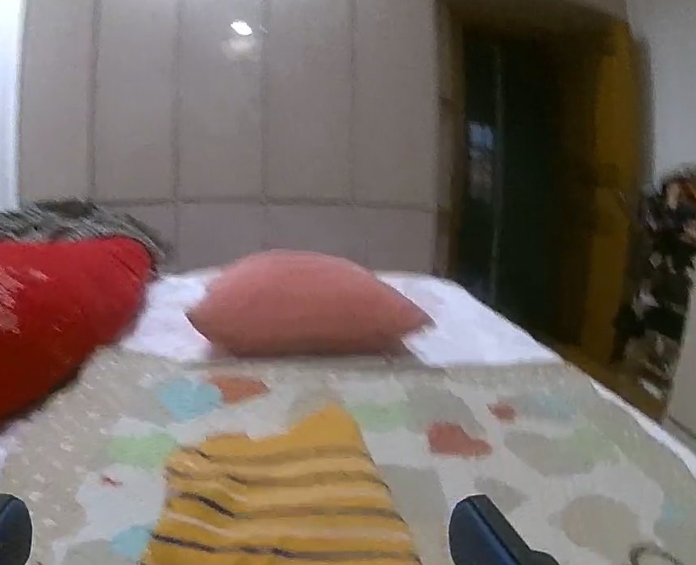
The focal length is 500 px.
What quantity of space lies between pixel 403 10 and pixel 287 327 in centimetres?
213.4

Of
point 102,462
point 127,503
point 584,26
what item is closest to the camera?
point 127,503

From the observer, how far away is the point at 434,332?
3.551 feet

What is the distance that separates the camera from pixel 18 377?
522 millimetres

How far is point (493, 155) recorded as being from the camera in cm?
340.8

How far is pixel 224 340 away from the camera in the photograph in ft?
2.664

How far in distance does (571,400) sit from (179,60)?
2.235 metres

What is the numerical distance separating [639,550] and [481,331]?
29.86 inches

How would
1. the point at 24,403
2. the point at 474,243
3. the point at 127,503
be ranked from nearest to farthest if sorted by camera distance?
the point at 127,503 → the point at 24,403 → the point at 474,243

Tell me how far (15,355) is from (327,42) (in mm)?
2194

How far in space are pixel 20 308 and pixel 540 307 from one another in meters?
3.431

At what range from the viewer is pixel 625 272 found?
8.340 ft

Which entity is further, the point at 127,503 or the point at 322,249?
the point at 322,249

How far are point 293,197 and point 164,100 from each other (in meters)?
0.791

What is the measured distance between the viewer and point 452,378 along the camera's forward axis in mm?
804

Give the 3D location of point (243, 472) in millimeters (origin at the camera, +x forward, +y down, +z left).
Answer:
(386, 159, 85)

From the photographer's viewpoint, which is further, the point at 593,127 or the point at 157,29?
the point at 593,127

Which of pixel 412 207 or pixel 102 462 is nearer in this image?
pixel 102 462

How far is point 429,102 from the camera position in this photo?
94.22 inches

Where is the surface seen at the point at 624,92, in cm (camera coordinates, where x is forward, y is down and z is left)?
(247.0, -115.8, -168.9)

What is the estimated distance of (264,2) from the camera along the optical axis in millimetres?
2171

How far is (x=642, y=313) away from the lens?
7.484 ft

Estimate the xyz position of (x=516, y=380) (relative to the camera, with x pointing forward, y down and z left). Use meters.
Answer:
(0.808, 0.156, -0.294)
